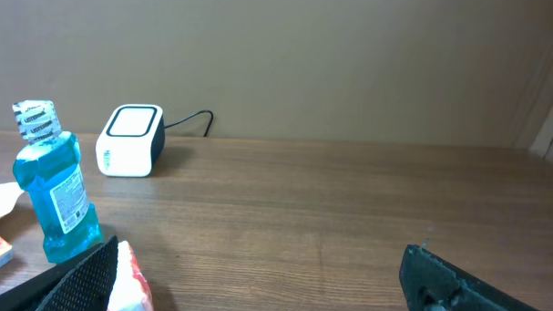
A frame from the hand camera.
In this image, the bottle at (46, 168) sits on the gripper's left.
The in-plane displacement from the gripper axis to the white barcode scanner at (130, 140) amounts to 0.207 m left and 0.112 m down.
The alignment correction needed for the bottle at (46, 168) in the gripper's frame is 0.200 m left and 0.059 m down.
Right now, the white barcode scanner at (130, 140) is 0.432 m from the gripper tips.
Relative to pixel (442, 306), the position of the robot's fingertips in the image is higher.
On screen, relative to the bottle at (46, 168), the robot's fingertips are lower.
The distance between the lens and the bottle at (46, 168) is 0.274 m.
